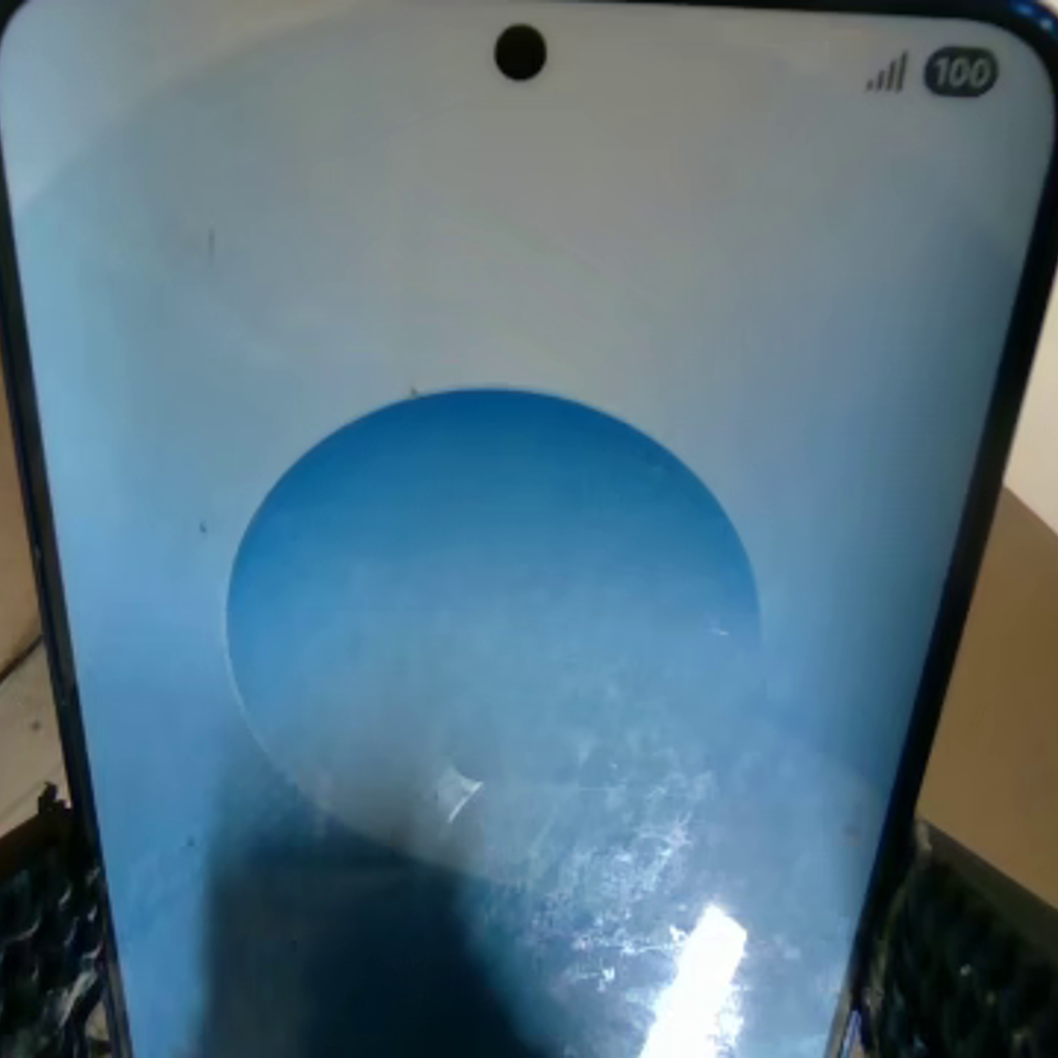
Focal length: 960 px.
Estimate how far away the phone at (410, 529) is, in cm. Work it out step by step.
Actual size ≈ 7.6 cm
Edge pixels: (30, 529), (985, 529)
Size in pixels = 985 - 30 = 955 px
Distance from the camera = focal length × actual size / size in pixels = 960 × 7.6 / 955 = 7.6 cm
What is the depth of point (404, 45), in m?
0.06
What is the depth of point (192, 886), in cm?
9.1
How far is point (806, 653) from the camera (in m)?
0.08
